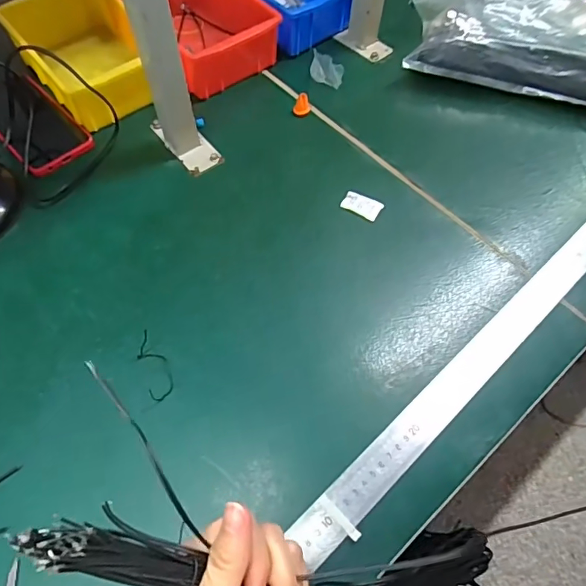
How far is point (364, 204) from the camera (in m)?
0.494
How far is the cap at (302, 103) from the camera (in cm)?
56.2
